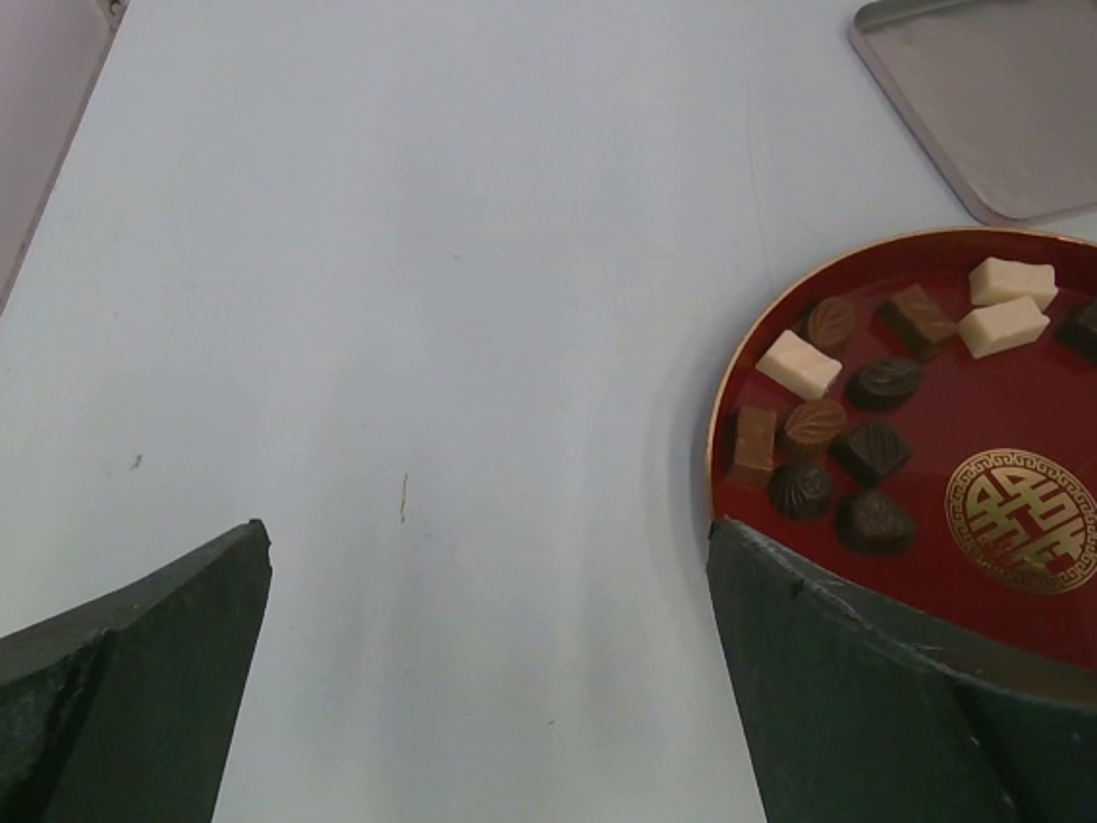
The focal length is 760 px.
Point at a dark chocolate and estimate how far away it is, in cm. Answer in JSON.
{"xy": [881, 387], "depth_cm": 36.3}
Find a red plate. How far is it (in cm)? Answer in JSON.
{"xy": [1005, 427], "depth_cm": 36.5}
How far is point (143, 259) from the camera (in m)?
0.435
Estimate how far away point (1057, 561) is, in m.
0.337
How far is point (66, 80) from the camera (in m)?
0.528
